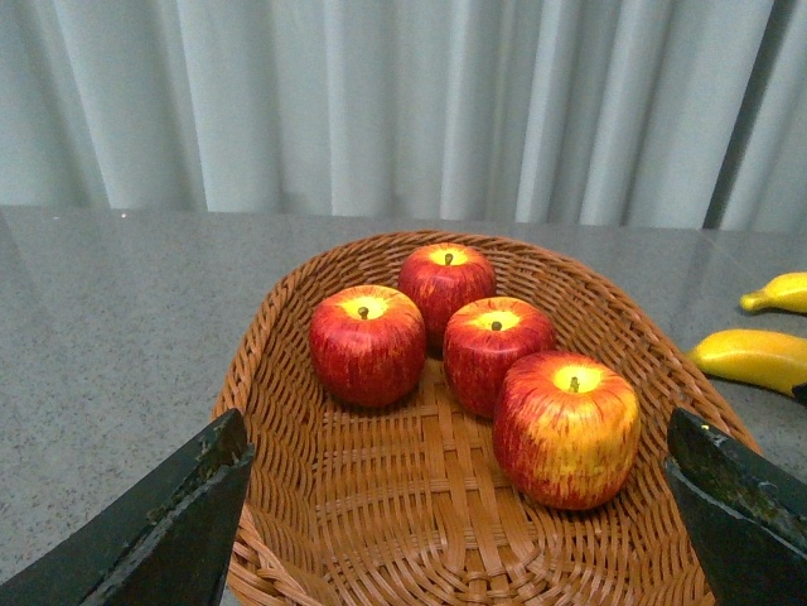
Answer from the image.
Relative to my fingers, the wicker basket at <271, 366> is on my left.
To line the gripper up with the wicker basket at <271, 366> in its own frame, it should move 80 mm left and 94 mm down.
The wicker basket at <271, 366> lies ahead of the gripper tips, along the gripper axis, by 145 mm.
